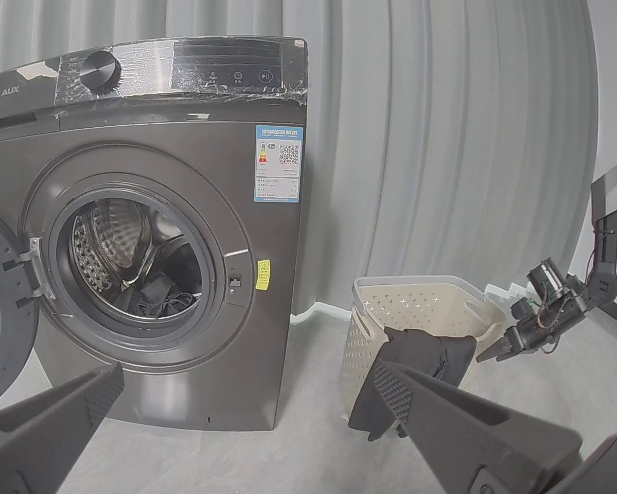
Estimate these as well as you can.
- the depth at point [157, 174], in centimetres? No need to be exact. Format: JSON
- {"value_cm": 34}
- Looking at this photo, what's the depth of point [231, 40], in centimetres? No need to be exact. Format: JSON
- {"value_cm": 29}
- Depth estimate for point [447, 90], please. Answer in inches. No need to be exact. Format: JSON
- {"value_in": 38}
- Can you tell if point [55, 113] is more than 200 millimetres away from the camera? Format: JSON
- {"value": true}
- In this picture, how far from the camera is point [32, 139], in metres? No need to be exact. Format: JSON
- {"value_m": 0.26}
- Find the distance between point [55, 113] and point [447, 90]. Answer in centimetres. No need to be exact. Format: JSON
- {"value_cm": 125}
